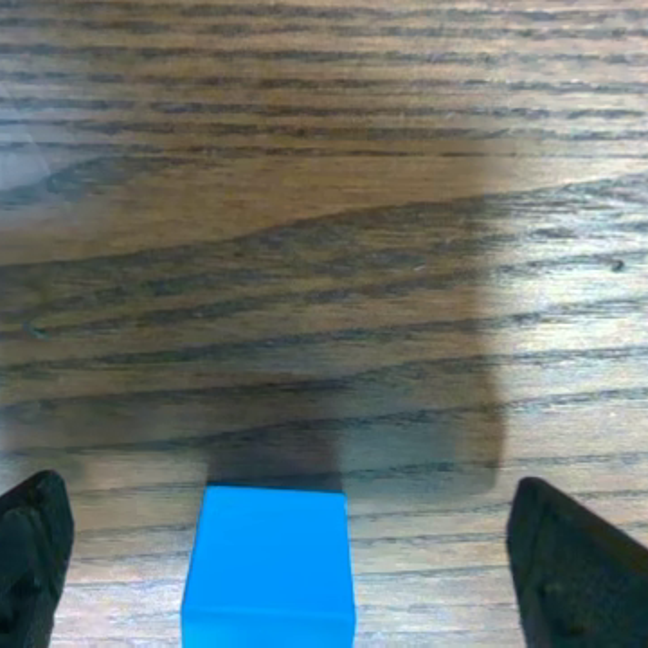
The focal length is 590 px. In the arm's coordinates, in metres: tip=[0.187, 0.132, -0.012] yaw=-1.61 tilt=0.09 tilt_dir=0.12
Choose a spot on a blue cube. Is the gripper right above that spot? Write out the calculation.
Blue cube: at (269, 575)
Where the gripper would land: (282, 511)
Gap right in the image ≈ -0.002 m
Gap up in the image ≈ -0.004 m
Image right, in the arm's axes = (cos(yaw), sin(yaw)) = (cos(-1.61), sin(-1.61)) = (-0.039, -0.999)
Image up, in the arm's axes = (-sin(yaw), cos(yaw)) = (0.999, -0.039)
Move = gap right × image right + gap up × image up = -0.002 × (-0.039, -0.999) + (-0.004) × (0.999, -0.039) = (-0.004, 0.002) m
New position = tip + move = (0.187, 0.132) + (-0.004, 0.002) = (0.183, 0.134) m
Distance to move = √((-0.004)² + 0.002²) = 0.004 m
Lined up (within 0.02 m)? 0.004 < 0.02, so yes
